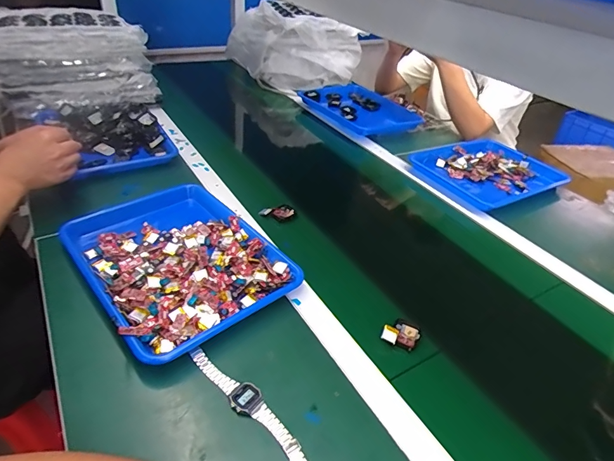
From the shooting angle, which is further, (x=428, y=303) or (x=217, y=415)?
(x=428, y=303)

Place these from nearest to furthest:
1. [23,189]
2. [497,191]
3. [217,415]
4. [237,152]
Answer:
[217,415]
[23,189]
[497,191]
[237,152]

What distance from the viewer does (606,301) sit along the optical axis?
0.67 m

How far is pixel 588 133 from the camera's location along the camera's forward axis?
222.2cm

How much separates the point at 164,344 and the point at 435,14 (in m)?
0.44

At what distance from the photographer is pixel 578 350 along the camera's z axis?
3.650 ft

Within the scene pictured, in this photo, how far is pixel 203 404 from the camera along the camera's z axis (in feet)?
1.45

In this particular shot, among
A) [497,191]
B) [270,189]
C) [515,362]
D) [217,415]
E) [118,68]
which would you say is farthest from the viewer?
[270,189]

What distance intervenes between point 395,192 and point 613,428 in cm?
76.5

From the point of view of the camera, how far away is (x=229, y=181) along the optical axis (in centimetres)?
175.8

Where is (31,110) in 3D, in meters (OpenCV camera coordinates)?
(-0.648, -0.283, 0.945)

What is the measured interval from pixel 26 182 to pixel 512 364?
1302mm

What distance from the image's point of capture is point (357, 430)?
43.3 cm

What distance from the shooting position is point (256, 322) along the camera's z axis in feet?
1.71

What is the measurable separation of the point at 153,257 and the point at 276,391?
282 millimetres

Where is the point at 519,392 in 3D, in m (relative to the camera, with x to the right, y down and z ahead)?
(0.624, 0.474, 1.179)

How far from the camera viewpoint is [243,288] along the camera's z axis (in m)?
0.57

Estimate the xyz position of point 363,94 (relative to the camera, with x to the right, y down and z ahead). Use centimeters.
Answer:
(16.9, -40.4, 119.3)

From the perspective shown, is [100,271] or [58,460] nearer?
[58,460]

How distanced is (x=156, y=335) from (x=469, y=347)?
111.6 cm

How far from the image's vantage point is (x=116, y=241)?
62.7 centimetres

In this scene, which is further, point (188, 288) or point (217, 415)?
point (188, 288)

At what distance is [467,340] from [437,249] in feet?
1.03
